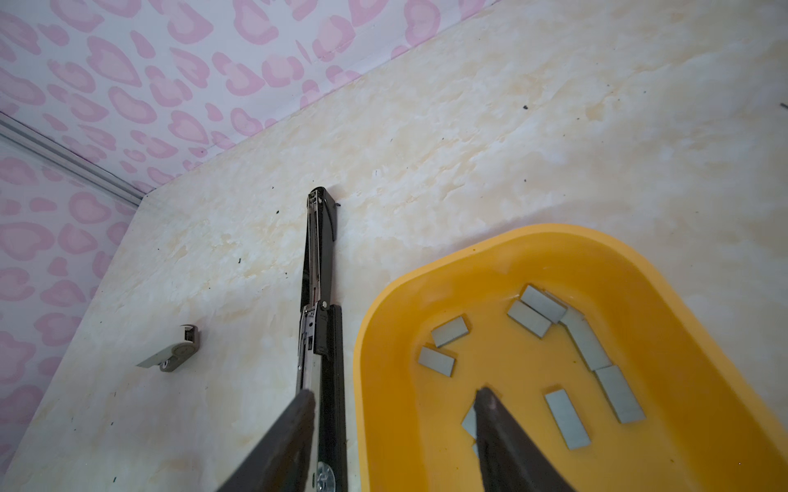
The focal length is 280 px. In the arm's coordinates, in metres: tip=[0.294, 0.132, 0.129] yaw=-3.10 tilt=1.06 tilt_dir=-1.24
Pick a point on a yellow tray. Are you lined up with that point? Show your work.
Yellow tray: at (710, 441)
Spot straight below the gripper: (469, 408)
Error right in the picture ≈ 0.110 m
Error up in the picture ≈ -0.014 m
Picture right, in the arm's axes = (cos(yaw), sin(yaw)) = (cos(-3.10), sin(-3.10)) = (-0.999, -0.042)
Picture up, in the arm's axes = (-sin(yaw), cos(yaw)) = (0.042, -0.999)
Move = error right · picture right + error up · picture up = 0.110 · (-0.999, -0.042) + (-0.014) · (0.042, -0.999) = (-0.110, 0.009) m
Target = tip + move = (0.294, 0.132) + (-0.110, 0.009) = (0.184, 0.141) m
Length of the move = √((-0.110)² + 0.009²) = 0.110 m
Lined up (within 0.02 m)? 0.110 ≥ 0.02, so no
